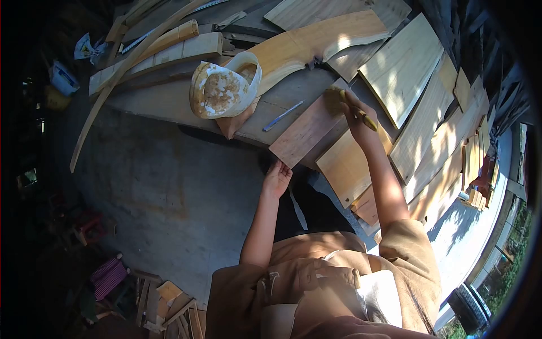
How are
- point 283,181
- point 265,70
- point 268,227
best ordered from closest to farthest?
point 265,70, point 268,227, point 283,181

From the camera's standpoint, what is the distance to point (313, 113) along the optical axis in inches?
16.49

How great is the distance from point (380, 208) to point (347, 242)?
20.1cm

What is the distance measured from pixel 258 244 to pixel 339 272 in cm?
24.4

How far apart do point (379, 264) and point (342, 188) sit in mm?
283

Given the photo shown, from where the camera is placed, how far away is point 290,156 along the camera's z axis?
0.451 meters

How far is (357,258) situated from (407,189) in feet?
1.475

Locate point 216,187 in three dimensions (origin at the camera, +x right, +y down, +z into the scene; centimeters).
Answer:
(-41.6, 12.5, 122.8)

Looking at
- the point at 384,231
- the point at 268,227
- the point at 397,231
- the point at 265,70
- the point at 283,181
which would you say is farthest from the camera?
the point at 283,181

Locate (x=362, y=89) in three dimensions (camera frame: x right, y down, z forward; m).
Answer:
(0.268, -0.240, 0.426)

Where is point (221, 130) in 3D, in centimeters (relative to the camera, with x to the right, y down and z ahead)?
(-13.4, -10.5, 43.6)

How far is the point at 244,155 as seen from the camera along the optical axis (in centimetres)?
115.2

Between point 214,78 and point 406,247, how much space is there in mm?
402

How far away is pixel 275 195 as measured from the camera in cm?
46.6

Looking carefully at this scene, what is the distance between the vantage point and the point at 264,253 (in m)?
0.391

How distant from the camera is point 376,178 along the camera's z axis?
1.055ft

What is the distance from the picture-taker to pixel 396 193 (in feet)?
0.972

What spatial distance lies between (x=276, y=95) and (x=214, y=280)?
1.547 feet

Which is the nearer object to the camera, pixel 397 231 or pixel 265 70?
pixel 397 231

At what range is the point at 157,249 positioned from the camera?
1.379 metres

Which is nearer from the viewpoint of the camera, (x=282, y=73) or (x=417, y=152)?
(x=282, y=73)

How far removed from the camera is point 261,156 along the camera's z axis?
114.2 centimetres
